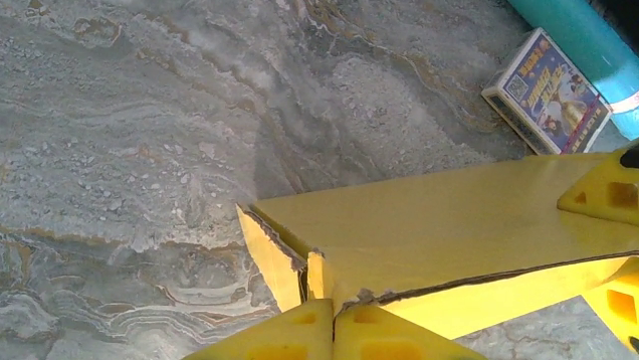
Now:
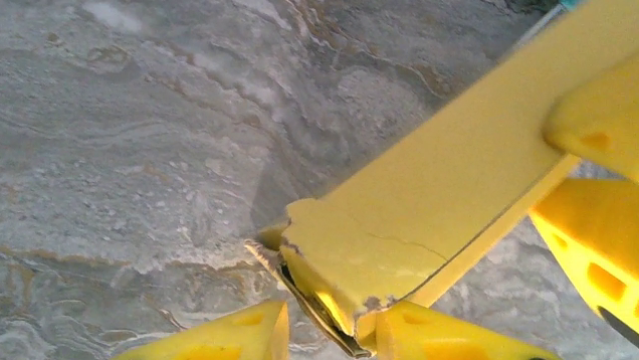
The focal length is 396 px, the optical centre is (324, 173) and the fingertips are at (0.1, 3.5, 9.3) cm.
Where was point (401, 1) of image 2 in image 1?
out of view
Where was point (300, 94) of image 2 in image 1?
[296, 79]
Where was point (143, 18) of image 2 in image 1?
out of view
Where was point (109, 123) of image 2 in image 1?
[100, 102]
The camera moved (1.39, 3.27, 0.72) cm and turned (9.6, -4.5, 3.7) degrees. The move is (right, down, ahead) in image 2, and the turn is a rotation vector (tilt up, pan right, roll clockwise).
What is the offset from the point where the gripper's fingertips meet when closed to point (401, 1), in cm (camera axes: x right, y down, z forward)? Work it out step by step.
In image 1: out of view, so can't triangulate
Depth by eye ≈ 26.7 cm
Right of the camera = (x − centre x) × depth ÷ focal length = (401 − 324) × 26.7 ÷ 396 = 5.2 cm
Down from the camera = (y − centre y) × depth ÷ focal length = (1 − 173) × 26.7 ÷ 396 = -11.6 cm
From the fingertips = (right, down, depth) − fingertips = (5.2, -11.6, 26.7) − (0.1, 3.5, 9.3) = (5.1, -15.1, 17.4) cm
Between the fingers? no
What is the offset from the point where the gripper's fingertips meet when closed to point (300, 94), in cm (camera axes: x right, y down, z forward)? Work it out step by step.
In image 1: (296, 79)
Lens distortion: small
With the camera's turn undone = (296, 79) rotated by (-9.6, 4.5, -3.7) degrees = (324, 148)
Shift in y = 148 − 94 = 54 px
Pixels from centre = 148 − 173 = -25 px
Depth = (focal length × move down − pixels from centre × move ahead) ÷ shift = (396 × 3.27 − (-25) × 0.72) ÷ 54 = (1294.92 − (-18)) ÷ 54 = 1312.92 ÷ 54 = 24.3 cm
Right of the camera = (x − centre x) × depth ÷ focal length = (300 − 324) × 24.3 ÷ 396 = -1.5 cm
Down from the camera = (y − centre y) × depth ÷ focal length = (94 − 173) × 24.3 ÷ 396 = -4.8 cm
From the fingertips = (right, down, depth) − fingertips = (-1.5, -4.8, 24.3) − (0.1, 3.5, 9.3) = (-1.6, -8.3, 15.0) cm
Between the fingers? no
